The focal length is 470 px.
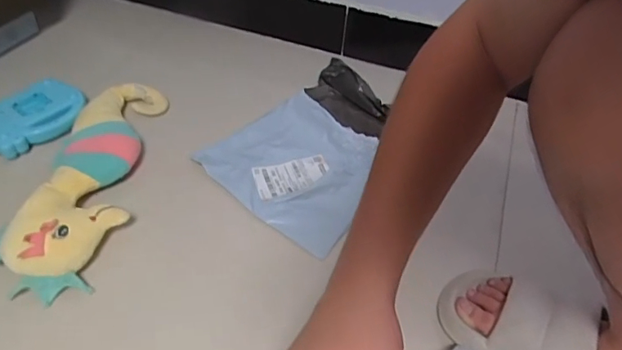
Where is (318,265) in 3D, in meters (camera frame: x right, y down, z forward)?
(0.010, 0.124, 0.661)

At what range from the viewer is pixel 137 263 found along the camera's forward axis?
2.192ft

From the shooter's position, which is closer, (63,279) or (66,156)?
(63,279)

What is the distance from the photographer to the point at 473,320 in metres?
0.590

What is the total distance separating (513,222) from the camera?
0.716 m

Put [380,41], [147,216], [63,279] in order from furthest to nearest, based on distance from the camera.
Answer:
1. [380,41]
2. [147,216]
3. [63,279]

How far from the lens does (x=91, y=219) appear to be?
66.3 centimetres

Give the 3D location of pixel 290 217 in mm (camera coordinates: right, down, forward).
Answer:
(-32, 64, 726)

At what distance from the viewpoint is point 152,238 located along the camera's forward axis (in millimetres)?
699

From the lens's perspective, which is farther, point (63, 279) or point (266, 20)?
point (266, 20)

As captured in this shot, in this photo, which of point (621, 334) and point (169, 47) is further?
point (169, 47)

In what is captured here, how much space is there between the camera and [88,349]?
570 millimetres

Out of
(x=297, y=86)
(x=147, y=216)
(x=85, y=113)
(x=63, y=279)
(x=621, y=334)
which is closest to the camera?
(x=621, y=334)

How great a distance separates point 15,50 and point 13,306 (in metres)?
0.655

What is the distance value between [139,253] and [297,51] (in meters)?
0.677

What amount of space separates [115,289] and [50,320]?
82 mm

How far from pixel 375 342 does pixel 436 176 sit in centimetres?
14.0

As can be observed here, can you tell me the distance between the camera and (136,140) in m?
0.798

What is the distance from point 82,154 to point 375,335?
608mm

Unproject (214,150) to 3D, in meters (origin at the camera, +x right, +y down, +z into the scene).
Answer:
(-0.167, -0.042, 0.810)

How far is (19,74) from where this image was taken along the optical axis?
1001 millimetres

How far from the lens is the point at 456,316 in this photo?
1.973 ft

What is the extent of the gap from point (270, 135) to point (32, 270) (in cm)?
42.9
